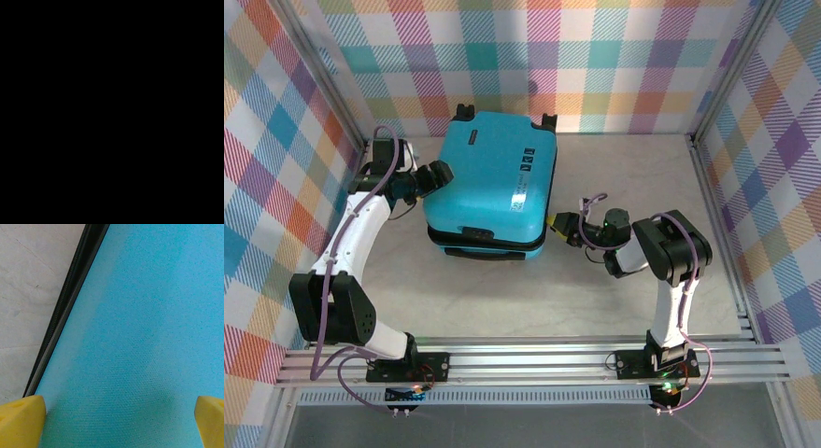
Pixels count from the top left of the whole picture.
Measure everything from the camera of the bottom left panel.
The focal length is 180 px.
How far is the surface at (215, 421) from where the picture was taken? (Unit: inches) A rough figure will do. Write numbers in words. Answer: Three inches.
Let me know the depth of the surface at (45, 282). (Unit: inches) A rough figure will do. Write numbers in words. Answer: Eleven inches.
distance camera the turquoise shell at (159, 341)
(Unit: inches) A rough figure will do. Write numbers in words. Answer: Four inches.
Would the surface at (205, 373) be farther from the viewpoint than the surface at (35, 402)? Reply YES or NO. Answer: YES.
